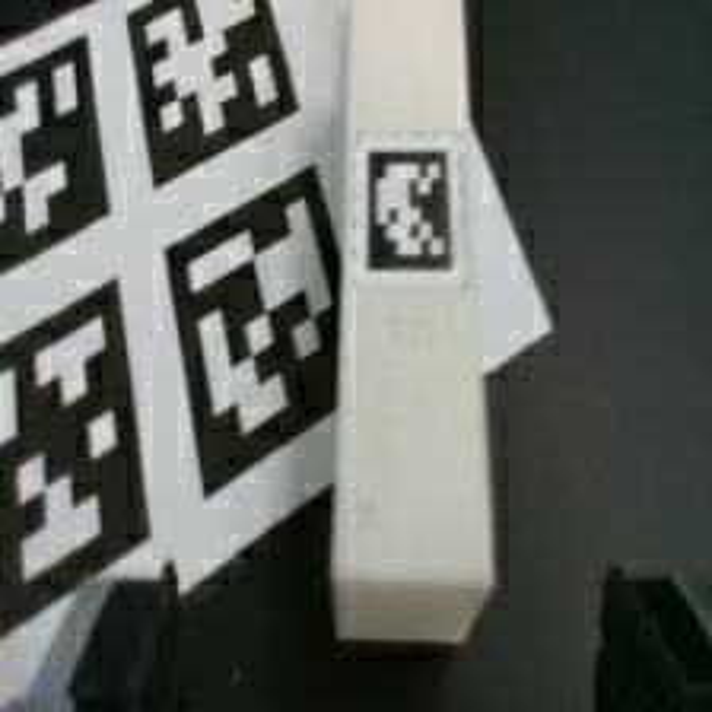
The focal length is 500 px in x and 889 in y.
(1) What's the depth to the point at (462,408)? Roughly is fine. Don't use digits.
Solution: one hundred one millimetres
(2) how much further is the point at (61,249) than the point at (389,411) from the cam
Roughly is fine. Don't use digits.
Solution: forty-five millimetres
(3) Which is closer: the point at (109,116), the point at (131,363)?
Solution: the point at (131,363)
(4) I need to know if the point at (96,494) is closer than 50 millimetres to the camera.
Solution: no
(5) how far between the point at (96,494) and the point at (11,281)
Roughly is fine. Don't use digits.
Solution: forty-nine millimetres
